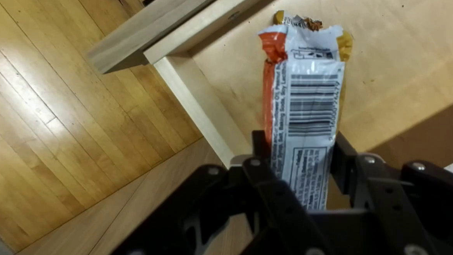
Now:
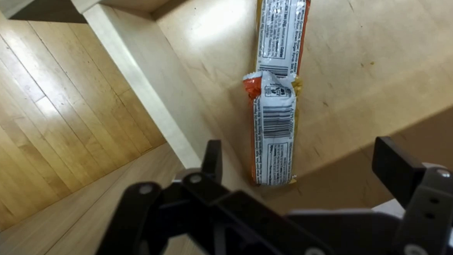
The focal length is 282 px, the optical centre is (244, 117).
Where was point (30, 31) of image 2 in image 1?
[39, 56]
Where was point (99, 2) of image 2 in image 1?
[165, 55]
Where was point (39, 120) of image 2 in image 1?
[50, 141]
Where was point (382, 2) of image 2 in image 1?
[377, 31]
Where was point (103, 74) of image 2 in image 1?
[111, 93]
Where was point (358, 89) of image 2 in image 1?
[362, 102]
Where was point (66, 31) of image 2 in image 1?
[74, 54]
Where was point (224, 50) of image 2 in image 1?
[250, 77]
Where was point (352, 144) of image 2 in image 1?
[360, 148]
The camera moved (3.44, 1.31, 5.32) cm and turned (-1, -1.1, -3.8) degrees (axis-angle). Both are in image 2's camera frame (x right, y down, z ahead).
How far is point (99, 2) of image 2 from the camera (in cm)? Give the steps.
Same point in image 1: (165, 55)
Lens distortion: small
With the camera's turn undone = (165, 55) rotated by (1, 1.1, 3.8) degrees = (175, 45)
Parallax in x = 175 - 99 = 76 px
Pixels from centre = 175 - 244 = -69 px
Depth = (focal length * move right - pixels from centre * move ahead) / parallax = (282 * 3.44 - (-69) * 5.32) / 76 = (970.08 - (-367.08)) / 76 = 1337.16 / 76 = 17.6 cm
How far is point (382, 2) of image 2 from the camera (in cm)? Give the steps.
Same point in image 1: (377, 31)
Lens distortion: small
With the camera's turn undone = (377, 31) rotated by (1, 1.1, 3.8) degrees = (390, 34)
Parallax in y = 34 - 2 = 32 px
Pixels from centre = 34 - 117 = -83 px
Depth = (focal length * move down - pixels from centre * move ahead) / parallax = (282 * 1.31 - (-83) * 5.32) / 32 = (369.42 - (-441.56)) / 32 = 810.98 / 32 = 25.3 cm
